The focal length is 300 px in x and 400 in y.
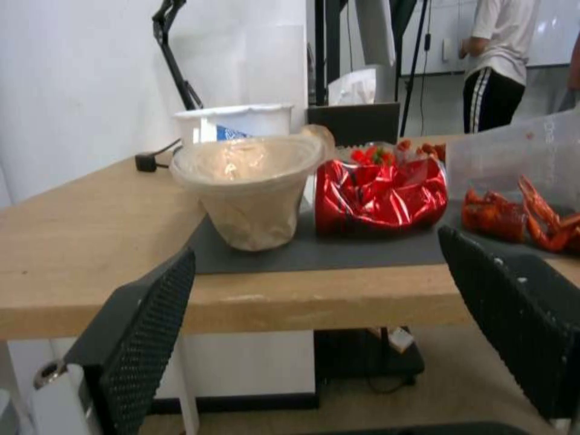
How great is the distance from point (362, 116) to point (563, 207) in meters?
0.46

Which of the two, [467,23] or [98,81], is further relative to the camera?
[467,23]

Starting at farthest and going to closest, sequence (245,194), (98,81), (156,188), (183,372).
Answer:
(183,372), (98,81), (156,188), (245,194)

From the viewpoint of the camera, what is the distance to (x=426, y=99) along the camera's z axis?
9.174 ft

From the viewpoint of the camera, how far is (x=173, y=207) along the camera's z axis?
1.318 ft

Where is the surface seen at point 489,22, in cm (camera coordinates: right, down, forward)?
(118.1, -89.7, 174.8)

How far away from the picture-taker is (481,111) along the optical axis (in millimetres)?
1936

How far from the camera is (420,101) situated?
277.6 centimetres

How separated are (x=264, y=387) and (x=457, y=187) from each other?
911 millimetres

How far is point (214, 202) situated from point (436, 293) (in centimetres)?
17.4

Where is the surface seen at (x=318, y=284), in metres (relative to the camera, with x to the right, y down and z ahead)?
(0.021, 0.037, 0.228)

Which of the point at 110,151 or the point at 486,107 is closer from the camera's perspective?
the point at 110,151

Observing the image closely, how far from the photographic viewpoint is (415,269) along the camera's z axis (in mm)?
239

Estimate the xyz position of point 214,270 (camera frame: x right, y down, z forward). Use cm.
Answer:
(-6.6, 3.2, 25.4)

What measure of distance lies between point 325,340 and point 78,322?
1112mm

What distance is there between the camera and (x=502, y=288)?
8.5 centimetres

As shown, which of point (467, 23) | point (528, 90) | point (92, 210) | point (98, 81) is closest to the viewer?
point (92, 210)

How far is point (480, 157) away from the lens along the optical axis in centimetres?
32.9

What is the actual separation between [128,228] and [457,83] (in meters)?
3.11

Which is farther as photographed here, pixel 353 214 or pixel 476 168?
pixel 476 168

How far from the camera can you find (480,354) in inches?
49.44

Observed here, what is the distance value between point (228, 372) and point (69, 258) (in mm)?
838

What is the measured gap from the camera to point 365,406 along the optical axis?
1.08 m
